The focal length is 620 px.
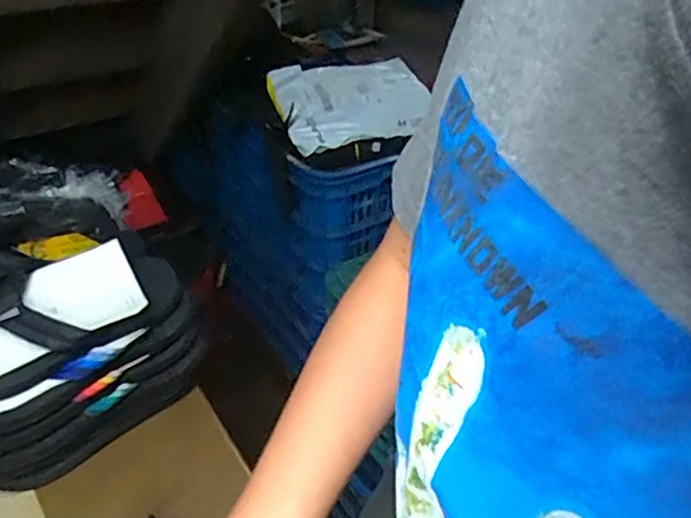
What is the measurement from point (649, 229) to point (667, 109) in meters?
0.035

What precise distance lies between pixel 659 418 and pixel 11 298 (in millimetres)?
581

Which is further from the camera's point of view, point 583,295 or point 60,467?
point 60,467

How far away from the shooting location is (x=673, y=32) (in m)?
0.176

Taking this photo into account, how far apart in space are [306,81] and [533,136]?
1025mm

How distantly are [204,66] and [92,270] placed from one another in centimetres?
92.8

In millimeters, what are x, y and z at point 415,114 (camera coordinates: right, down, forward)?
(130, -268, 1144)

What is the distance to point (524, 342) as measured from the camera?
0.195 meters

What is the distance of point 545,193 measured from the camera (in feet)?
0.658

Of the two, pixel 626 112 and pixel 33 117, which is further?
pixel 33 117

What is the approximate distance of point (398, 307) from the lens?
0.373 meters

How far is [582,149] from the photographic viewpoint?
0.196 m

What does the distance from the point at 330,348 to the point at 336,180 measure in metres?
0.709

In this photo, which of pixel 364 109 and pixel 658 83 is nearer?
pixel 658 83

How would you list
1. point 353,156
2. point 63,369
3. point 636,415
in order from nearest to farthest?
point 636,415
point 63,369
point 353,156

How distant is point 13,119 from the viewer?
1400 mm

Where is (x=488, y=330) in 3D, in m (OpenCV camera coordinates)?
(0.048, 0.024, 0.205)

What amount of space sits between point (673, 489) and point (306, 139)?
99.4cm

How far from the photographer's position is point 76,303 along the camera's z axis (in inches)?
23.30

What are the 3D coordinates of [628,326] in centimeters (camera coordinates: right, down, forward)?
(8.3, 2.0, 18.1)

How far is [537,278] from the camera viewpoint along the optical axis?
19.8 centimetres

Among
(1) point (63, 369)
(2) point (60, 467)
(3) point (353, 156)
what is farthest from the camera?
(3) point (353, 156)

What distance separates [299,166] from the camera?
106.6 centimetres
